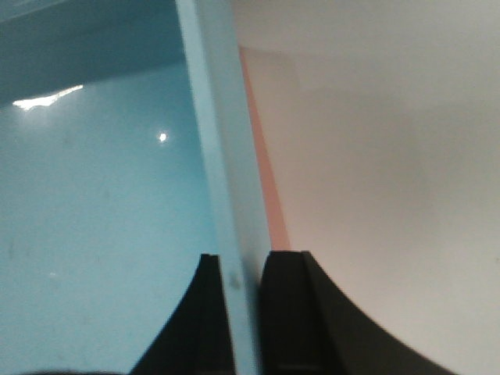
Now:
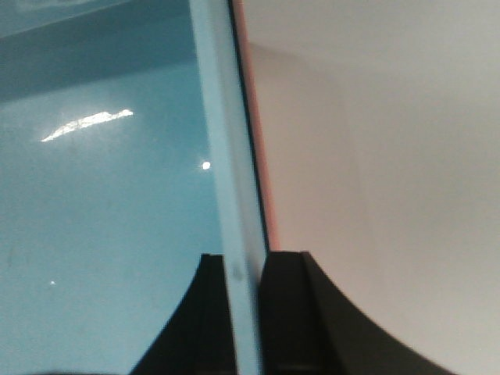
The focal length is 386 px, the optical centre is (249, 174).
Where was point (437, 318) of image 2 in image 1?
[424, 243]
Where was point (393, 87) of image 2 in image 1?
[371, 60]
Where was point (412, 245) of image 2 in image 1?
[398, 187]
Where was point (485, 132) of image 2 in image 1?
[452, 87]
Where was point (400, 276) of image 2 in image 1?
[390, 213]
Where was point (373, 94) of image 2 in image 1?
[356, 68]
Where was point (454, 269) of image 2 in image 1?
[434, 203]
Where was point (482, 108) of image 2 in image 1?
[448, 68]
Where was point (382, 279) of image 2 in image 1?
[375, 216]
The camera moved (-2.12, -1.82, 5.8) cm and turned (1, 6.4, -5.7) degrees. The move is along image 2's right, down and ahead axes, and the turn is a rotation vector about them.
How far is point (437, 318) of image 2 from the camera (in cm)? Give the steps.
Same point in image 1: (424, 243)
Lens distortion: small
With the camera's turn undone = (424, 243) rotated by (-1, -6.4, 5.7) degrees = (367, 261)
Parallax in x = 367 − 437 = -70 px
Pixels from centre = 367 − 249 = 118 px
Depth = (focal length × move right − pixels from centre × move ahead) ÷ parallax = (386 × (-2.12) − 118 × 5.8) ÷ (-70) = (-818.32 − 684.4) ÷ (-70) = -1502.72 ÷ (-70) = 21.5 cm
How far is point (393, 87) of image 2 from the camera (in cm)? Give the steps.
Same point in image 1: (371, 60)
Lens distortion: small
With the camera's turn undone = (371, 60) rotated by (-1, -6.4, 5.7) degrees = (335, 81)
Parallax in x = 335 − 393 = -58 px
Pixels from centre = 335 − 249 = 86 px
Depth = (focal length × move right − pixels from centre × move ahead) ÷ parallax = (386 × (-2.12) − 86 × 5.8) ÷ (-58) = (-818.32 − 498.8) ÷ (-58) = -1317.12 ÷ (-58) = 22.7 cm
